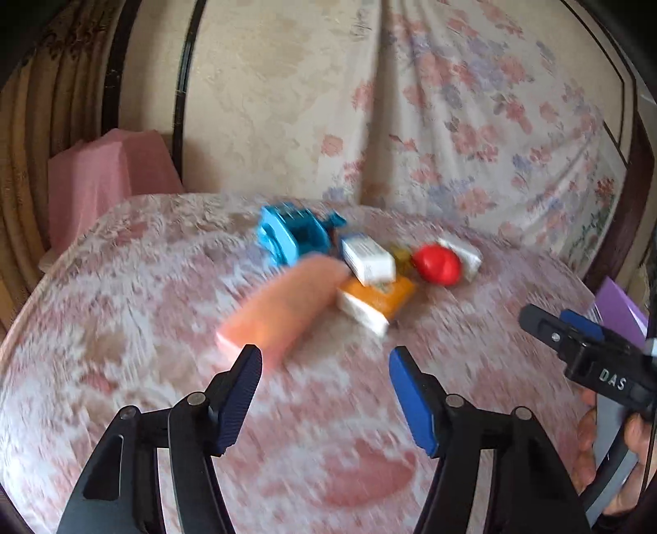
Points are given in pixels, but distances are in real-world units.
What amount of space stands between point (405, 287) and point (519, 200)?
2.784ft

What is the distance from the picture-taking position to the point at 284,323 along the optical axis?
18.5 cm

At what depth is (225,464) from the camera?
0.390ft

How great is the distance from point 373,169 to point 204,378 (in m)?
0.67

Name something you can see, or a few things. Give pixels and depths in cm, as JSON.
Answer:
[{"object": "floral sheet", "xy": [472, 115], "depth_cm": 53.0}]

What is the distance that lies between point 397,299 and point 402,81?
619 millimetres

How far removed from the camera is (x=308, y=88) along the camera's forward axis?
56.3 cm

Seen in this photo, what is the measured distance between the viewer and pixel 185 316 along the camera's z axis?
20.4cm

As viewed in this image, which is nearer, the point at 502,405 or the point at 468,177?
the point at 502,405

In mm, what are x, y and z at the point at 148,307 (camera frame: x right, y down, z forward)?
(-169, 22, 201)

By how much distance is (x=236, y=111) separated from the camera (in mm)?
587

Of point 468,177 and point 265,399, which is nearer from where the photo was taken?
point 265,399

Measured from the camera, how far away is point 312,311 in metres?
0.21

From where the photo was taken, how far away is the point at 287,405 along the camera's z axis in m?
0.16

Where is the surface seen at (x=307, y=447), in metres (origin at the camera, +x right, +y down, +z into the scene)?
(-0.011, 0.106, 0.140)

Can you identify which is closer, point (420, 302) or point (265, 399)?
point (265, 399)

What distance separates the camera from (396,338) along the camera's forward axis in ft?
0.76

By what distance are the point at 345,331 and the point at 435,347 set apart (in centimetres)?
9.2
